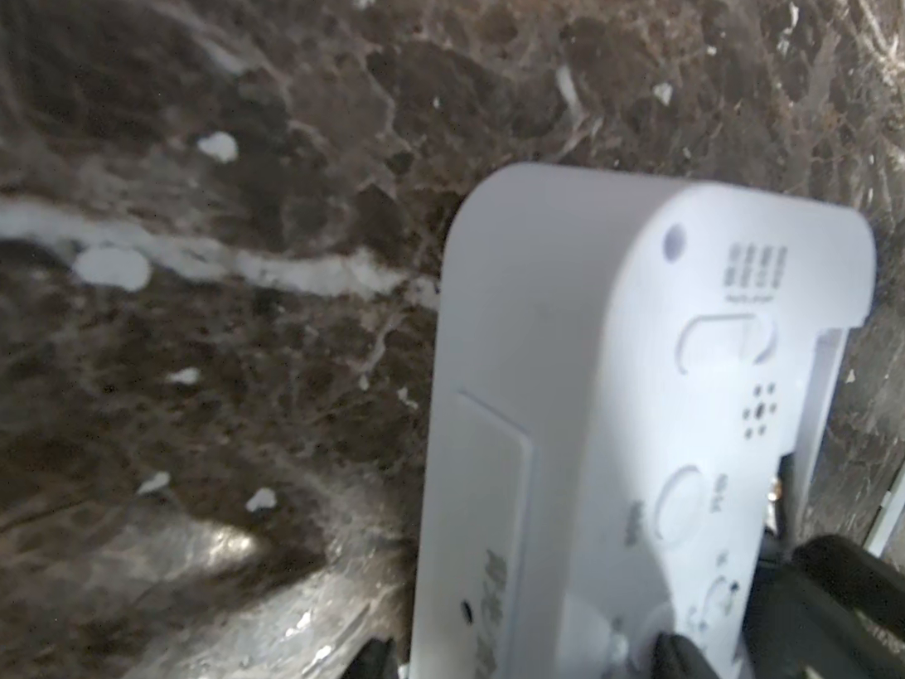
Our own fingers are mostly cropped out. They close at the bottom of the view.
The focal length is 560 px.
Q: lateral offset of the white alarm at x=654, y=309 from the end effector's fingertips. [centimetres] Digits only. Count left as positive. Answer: -1.8
